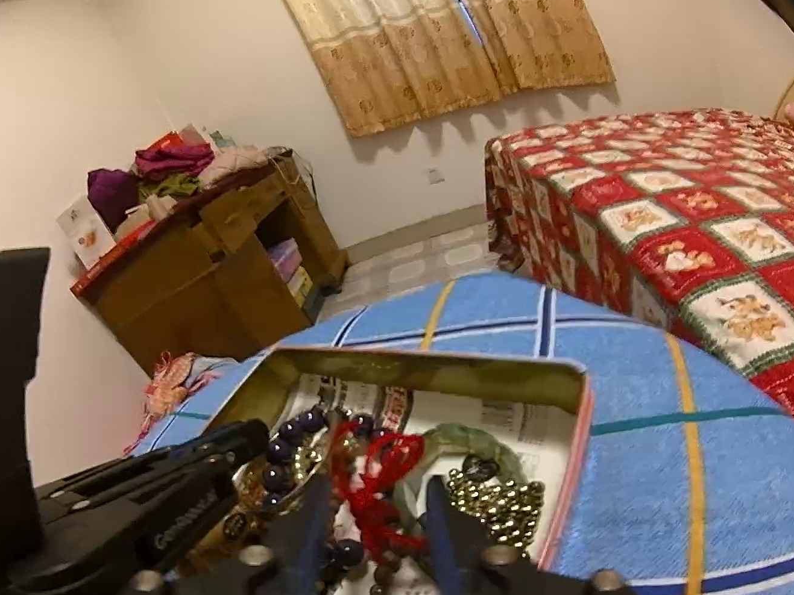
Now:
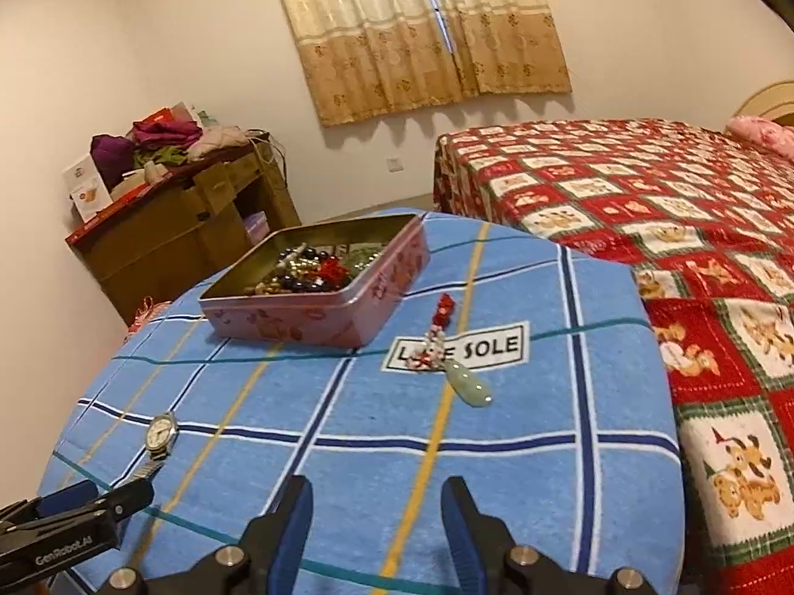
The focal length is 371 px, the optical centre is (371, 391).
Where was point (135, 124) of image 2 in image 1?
[139, 153]
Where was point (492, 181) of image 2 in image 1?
[604, 212]
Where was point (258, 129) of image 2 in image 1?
[279, 146]
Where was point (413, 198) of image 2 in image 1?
[460, 211]
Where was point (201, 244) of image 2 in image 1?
[217, 290]
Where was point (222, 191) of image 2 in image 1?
[237, 224]
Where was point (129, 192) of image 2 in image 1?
[131, 232]
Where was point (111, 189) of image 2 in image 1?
[115, 229]
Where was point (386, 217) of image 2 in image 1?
[500, 359]
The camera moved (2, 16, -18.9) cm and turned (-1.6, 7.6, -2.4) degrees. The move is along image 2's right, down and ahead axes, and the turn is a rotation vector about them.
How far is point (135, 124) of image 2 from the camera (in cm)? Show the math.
Match in image 1: (139, 153)
Lens distortion: too large to triangulate
Estimated depth ≈ 111.1 cm
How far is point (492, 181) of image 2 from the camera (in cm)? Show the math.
Match in image 1: (604, 212)
Lens distortion: too large to triangulate
Estimated depth ≈ 54.1 cm
